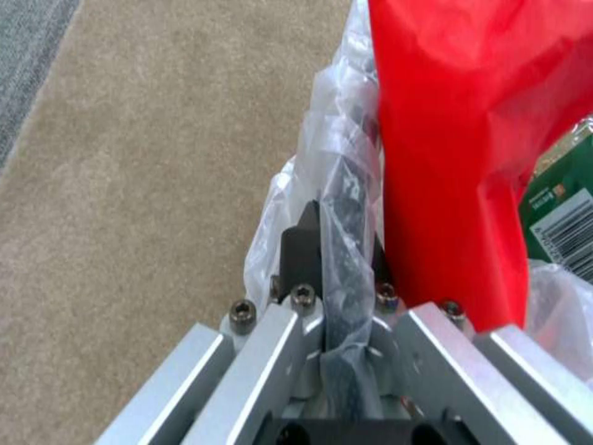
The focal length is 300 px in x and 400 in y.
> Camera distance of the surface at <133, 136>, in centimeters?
I'd say 40 centimeters.
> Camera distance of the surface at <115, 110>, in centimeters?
I'd say 40 centimeters.
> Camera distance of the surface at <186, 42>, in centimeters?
I'd say 46 centimeters.
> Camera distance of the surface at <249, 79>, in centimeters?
I'd say 46 centimeters.
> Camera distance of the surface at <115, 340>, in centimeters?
I'd say 31 centimeters.
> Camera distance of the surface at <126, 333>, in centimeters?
I'd say 32 centimeters.
